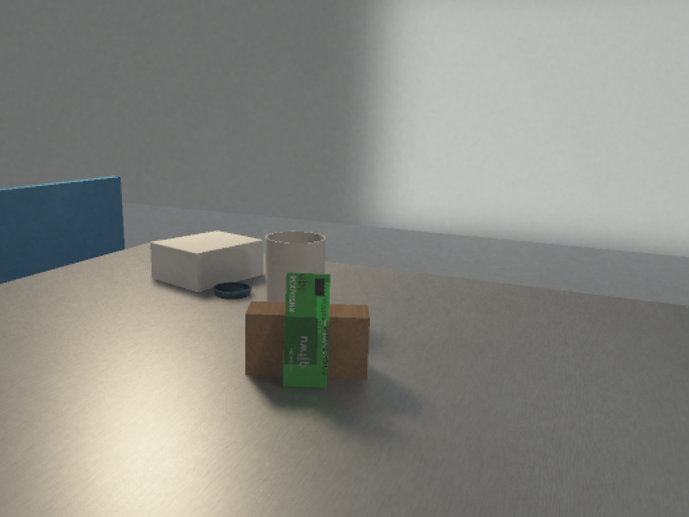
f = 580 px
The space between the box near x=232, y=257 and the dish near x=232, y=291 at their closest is 13 millimeters.
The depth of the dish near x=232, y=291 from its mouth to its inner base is 7 millimeters.
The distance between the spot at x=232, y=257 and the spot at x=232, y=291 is 62 millimeters.
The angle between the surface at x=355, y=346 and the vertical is 0°.
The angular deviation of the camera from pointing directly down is 77°.
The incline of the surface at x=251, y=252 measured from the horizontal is 90°.
